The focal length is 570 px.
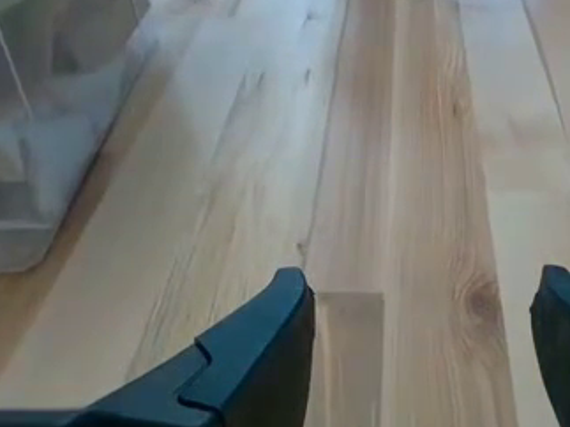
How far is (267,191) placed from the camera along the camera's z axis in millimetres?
236

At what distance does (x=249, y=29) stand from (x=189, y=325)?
0.19 m

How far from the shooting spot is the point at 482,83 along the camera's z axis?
0.27 meters

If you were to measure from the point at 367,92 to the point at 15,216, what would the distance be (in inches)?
6.29

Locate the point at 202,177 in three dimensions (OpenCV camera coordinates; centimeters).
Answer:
(-3.4, -1.5, 24.7)

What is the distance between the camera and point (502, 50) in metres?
0.28

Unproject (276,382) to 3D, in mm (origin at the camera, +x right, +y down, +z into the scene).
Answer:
(-1, 23, 78)

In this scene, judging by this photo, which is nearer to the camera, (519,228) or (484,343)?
(484,343)

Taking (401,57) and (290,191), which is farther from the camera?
(401,57)

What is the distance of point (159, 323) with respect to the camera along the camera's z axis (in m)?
0.20

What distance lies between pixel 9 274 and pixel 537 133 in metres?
0.22

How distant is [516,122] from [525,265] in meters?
0.08

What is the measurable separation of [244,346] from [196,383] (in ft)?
0.03

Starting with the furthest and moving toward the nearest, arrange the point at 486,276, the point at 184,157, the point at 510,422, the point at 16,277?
the point at 184,157 > the point at 16,277 > the point at 486,276 > the point at 510,422

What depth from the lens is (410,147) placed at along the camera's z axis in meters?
0.24

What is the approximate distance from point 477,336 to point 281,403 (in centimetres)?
11.4

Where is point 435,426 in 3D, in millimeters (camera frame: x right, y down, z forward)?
(43, 61, 161)

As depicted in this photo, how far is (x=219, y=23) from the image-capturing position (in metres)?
0.34

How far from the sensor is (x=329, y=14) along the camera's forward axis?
12.96 inches

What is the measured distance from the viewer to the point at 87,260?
22.4 cm

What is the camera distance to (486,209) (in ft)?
0.69

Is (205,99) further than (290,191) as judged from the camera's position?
Yes

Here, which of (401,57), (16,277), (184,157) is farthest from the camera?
(401,57)
